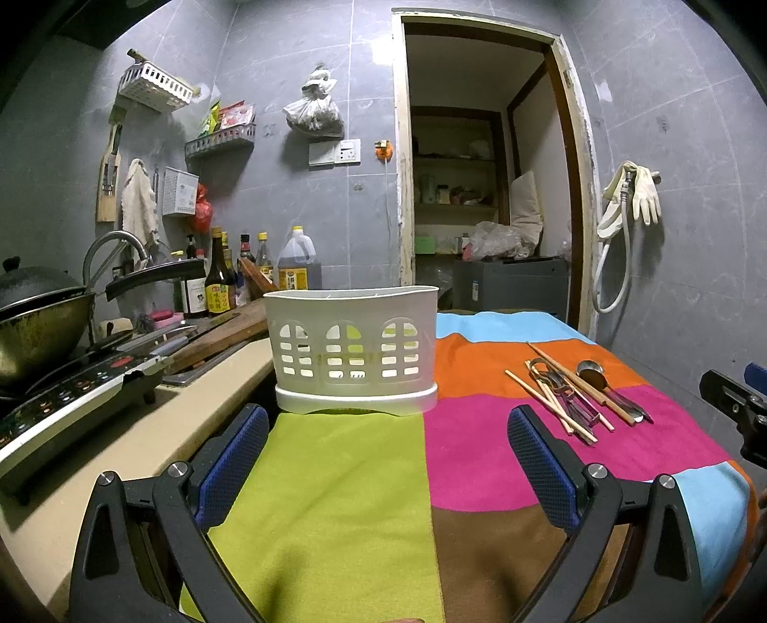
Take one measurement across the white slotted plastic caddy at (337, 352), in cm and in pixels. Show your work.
True size ≈ 17.4 cm
Endpoints: (272, 355), (434, 349)
Size in pixels = √((434 − 272)² + (355 − 349)²) = 162 px
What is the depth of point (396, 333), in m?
0.285
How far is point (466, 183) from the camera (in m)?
2.044
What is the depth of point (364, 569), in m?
0.119
